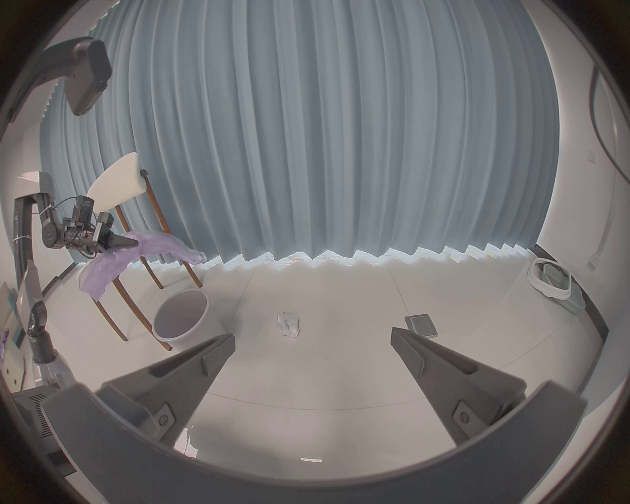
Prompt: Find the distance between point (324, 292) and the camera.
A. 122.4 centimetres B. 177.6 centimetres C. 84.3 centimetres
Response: C.

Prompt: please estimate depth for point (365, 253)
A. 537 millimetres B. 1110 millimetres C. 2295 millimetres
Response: B.

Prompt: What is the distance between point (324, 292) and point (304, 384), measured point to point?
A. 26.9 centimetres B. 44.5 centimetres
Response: B.

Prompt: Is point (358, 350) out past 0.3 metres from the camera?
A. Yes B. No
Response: A.

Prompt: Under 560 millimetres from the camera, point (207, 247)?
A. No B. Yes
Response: A.

